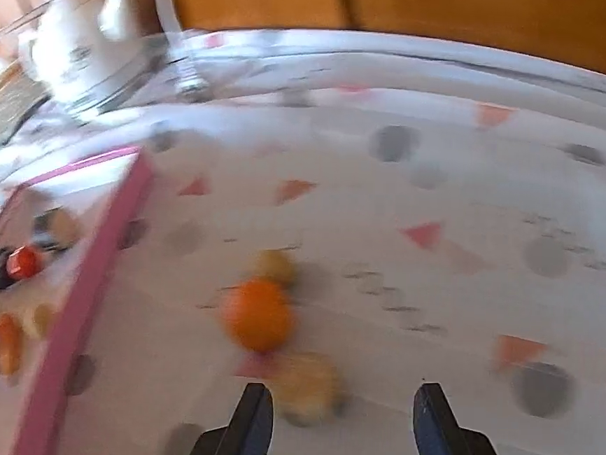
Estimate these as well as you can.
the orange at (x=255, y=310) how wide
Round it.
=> 4 cm.
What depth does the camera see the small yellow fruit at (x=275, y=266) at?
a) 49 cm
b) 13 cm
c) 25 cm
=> c
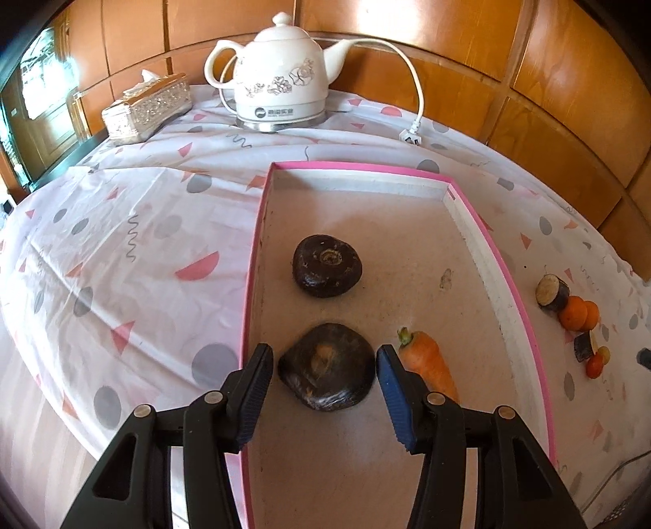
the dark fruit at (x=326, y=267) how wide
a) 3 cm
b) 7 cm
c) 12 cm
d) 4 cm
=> d
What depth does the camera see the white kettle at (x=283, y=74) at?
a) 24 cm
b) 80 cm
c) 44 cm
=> a
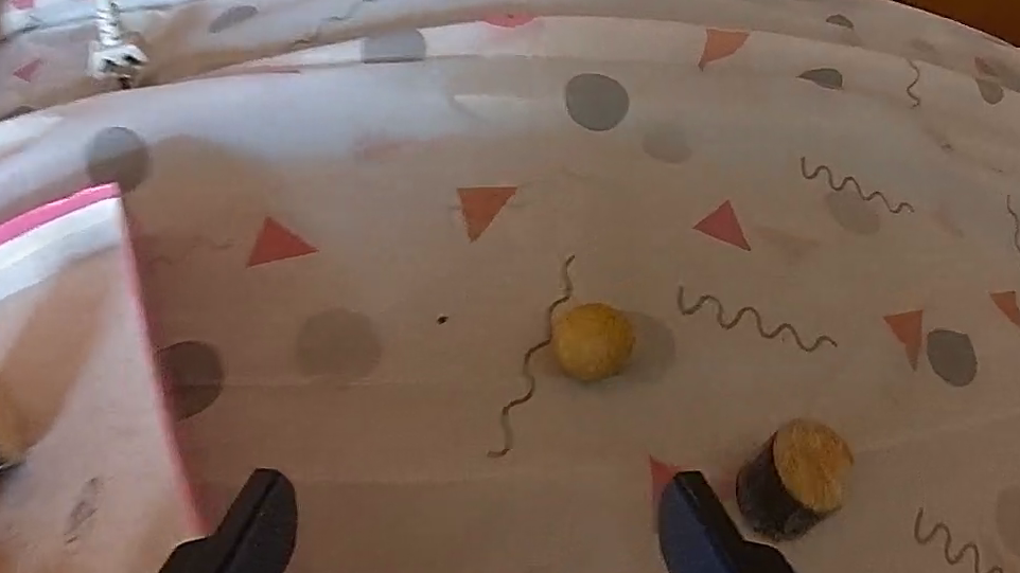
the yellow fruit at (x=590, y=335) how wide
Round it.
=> 3 cm.
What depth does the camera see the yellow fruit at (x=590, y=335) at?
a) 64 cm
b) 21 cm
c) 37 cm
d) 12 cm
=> b
